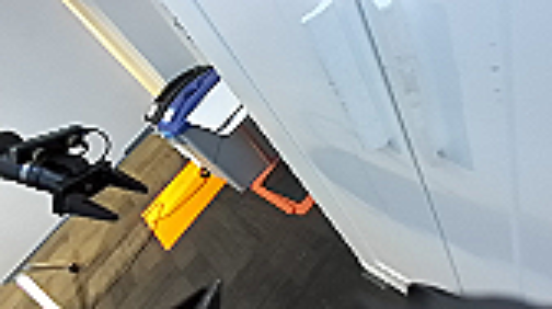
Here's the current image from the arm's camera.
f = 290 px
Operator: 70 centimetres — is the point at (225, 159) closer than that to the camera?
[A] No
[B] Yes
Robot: [A]
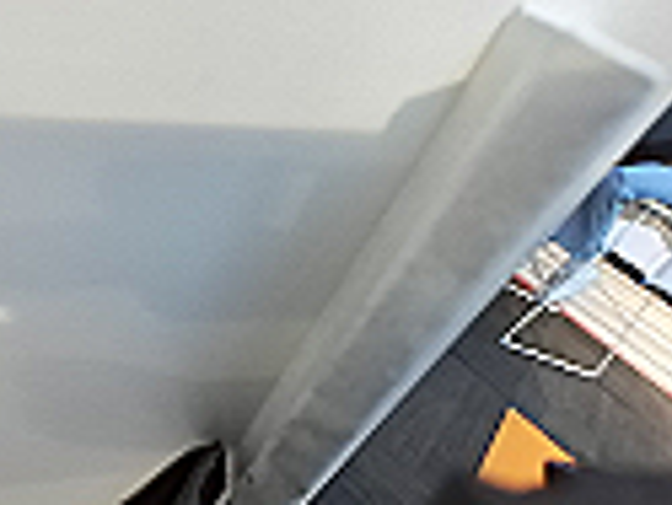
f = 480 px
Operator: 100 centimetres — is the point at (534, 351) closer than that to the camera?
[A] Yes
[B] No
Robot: [B]
